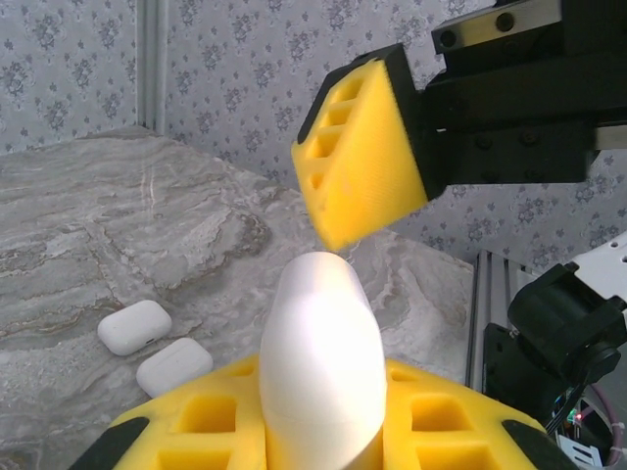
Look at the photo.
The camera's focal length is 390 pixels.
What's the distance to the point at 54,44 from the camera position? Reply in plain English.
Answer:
60.2 cm, roughly.
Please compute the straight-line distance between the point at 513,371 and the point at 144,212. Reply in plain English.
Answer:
Roughly 49.4 cm in a straight line.
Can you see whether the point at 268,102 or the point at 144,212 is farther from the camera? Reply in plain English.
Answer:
The point at 268,102 is deeper.
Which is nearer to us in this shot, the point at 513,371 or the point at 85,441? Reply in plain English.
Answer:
Looks like the point at 85,441.
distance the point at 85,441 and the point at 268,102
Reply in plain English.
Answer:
approx 61.0 cm
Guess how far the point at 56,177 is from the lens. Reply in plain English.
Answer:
The point at 56,177 sits about 55.1 cm away.
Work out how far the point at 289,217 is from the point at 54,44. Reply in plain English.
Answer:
I get 46.2 cm.
